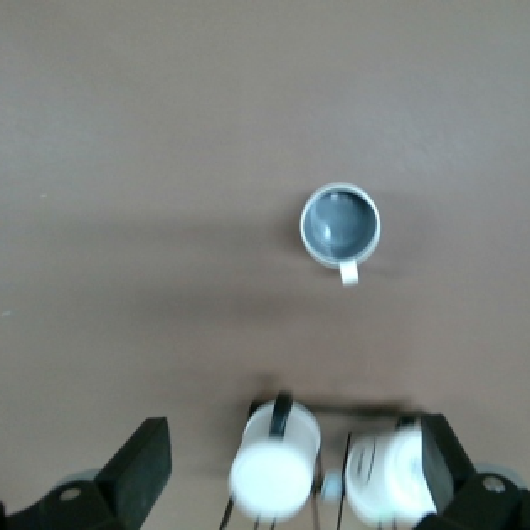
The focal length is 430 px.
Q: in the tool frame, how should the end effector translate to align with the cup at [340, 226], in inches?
1.4 in right, 2.6 in up
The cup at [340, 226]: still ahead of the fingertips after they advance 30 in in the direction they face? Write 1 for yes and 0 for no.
0
